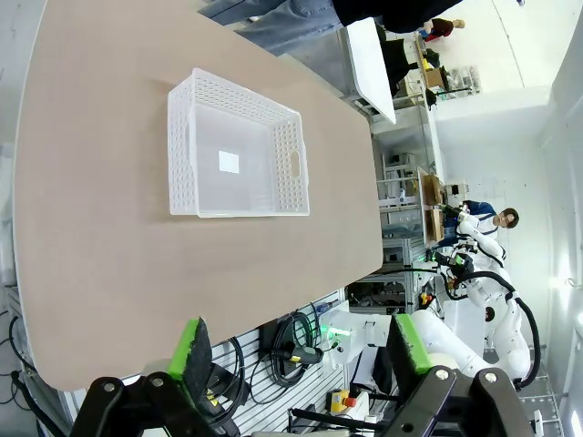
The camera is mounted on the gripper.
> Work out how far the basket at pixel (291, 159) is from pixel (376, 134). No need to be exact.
374cm
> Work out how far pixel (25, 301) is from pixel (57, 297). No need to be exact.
4cm
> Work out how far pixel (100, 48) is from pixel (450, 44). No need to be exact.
524cm
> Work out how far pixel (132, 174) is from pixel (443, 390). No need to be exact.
43cm
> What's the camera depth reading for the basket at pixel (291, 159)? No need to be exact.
66cm
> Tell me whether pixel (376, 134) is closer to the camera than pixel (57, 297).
No
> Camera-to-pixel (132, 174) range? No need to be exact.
41cm
